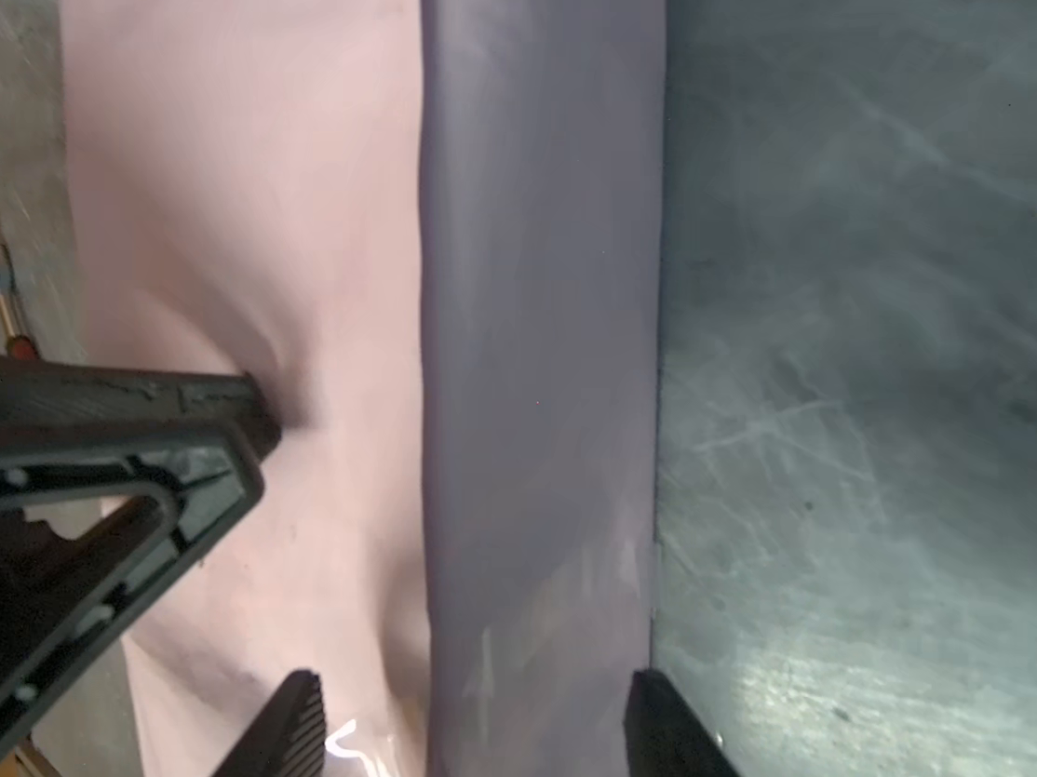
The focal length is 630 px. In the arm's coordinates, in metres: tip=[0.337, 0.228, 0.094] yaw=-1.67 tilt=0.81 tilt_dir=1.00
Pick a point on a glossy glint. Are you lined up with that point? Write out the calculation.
Glossy glint: at (362, 756)
Going straight down, the gripper lands at: (496, 676)
Offset right in the image ≈ -0.022 m
Offset up in the image ≈ -0.019 m
Image right, in the arm's axes = (cos(yaw), sin(yaw)) = (cos(-1.67), sin(-1.67)) = (-0.099, -0.995)
Image up, in the arm's axes = (-sin(yaw), cos(yaw)) = (0.995, -0.099)
Move = offset right × image right + offset up × image up = -0.022 × (-0.099, -0.995) + (-0.019) × (0.995, -0.099) = (-0.017, 0.024) m
New position = tip + move = (0.337, 0.228) + (-0.017, 0.024) = (0.320, 0.252) m
Length of the move = √((-0.017)² + 0.024²) = 0.029 m
Lined up (within 0.02 m)? 0.029 ≥ 0.02, so no
